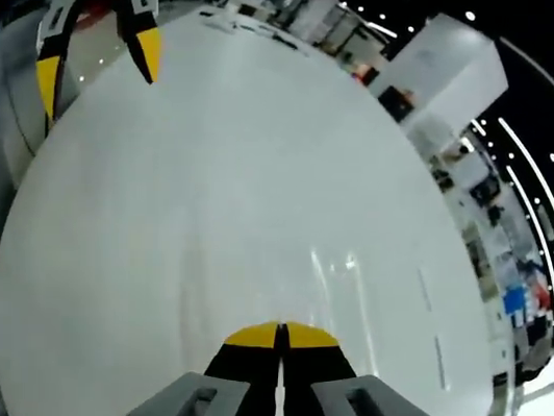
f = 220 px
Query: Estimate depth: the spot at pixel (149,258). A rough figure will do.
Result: 15 cm
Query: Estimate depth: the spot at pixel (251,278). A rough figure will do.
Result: 19 cm
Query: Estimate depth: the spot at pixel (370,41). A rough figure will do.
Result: 342 cm
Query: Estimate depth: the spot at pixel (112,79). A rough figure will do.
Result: 22 cm
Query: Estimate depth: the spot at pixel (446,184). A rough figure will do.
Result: 193 cm
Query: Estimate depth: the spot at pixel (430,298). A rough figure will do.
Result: 32 cm
